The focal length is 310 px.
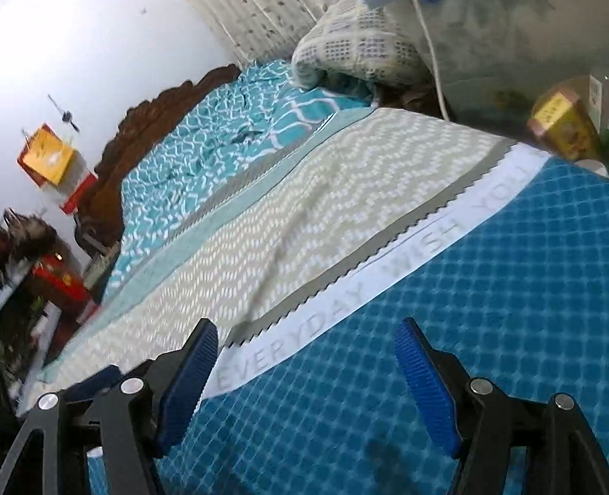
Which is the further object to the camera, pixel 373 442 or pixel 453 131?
pixel 453 131

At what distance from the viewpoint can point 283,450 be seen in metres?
0.16

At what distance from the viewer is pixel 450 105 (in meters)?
0.51

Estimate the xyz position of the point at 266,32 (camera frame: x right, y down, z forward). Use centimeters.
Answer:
(-24.5, -138.7, 165.0)

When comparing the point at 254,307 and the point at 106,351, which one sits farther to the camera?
the point at 106,351

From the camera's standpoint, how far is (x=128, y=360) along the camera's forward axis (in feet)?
1.28

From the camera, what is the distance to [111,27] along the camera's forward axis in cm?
160.1

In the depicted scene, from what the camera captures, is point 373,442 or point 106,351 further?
point 106,351

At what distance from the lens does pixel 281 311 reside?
0.861 feet

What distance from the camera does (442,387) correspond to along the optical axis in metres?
0.07

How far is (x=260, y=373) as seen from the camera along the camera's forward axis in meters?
0.23

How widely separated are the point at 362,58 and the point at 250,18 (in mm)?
1660

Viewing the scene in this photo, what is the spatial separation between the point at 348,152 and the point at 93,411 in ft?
1.34

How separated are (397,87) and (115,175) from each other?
2066 millimetres

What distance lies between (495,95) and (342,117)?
0.27 metres

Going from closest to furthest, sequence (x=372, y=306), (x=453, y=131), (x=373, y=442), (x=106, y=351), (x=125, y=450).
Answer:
(x=125, y=450), (x=373, y=442), (x=372, y=306), (x=453, y=131), (x=106, y=351)

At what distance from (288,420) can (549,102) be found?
33.1 centimetres

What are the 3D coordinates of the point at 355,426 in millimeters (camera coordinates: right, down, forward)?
(29, 100, 151)

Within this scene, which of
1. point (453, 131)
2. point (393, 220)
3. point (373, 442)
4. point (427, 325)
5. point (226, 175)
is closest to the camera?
point (373, 442)

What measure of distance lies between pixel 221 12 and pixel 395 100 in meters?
1.97

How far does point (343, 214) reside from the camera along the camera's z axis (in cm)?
31.6

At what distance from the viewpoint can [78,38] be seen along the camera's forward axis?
1.50m

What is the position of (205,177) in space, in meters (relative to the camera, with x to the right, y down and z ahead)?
(-0.338, -0.238, 1.012)
